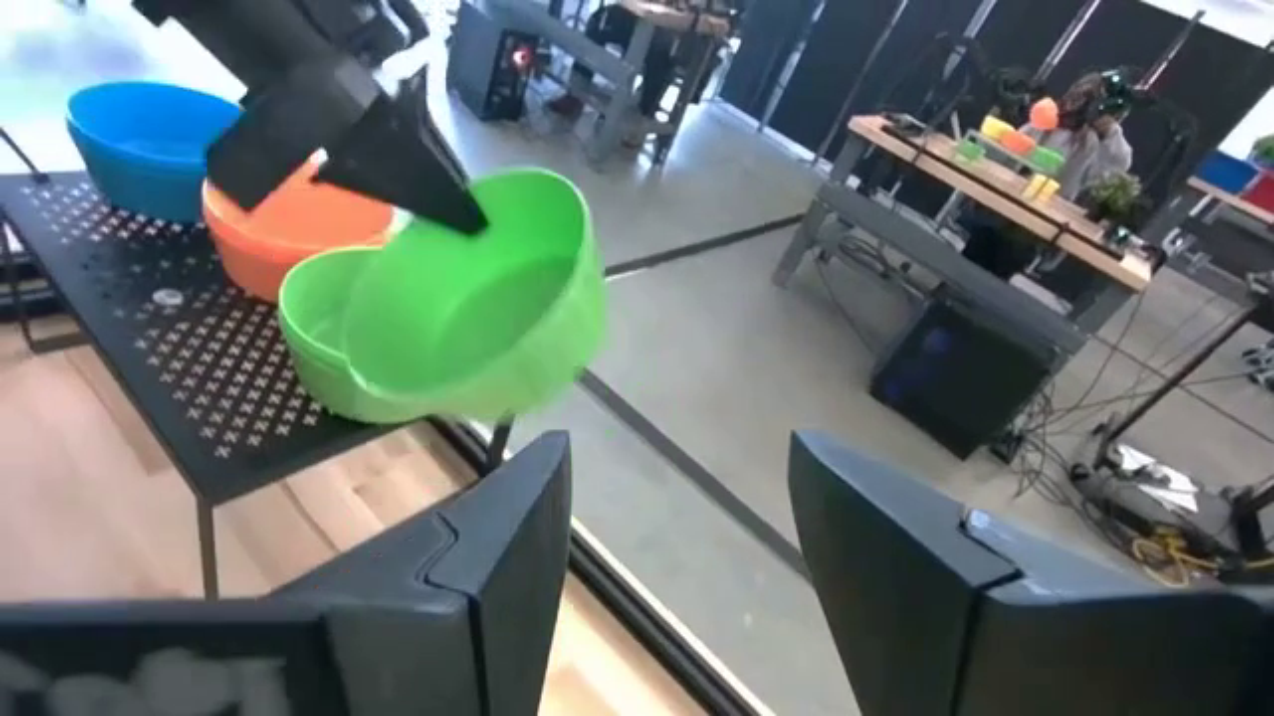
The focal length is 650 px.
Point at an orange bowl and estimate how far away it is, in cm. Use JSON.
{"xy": [311, 217], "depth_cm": 47.9}
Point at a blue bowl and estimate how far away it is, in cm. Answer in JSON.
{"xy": [144, 126], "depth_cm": 47.9}
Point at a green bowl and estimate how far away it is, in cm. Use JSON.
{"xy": [474, 327], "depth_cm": 31.5}
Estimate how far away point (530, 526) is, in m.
0.07
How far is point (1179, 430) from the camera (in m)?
3.17
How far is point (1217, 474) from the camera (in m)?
2.93
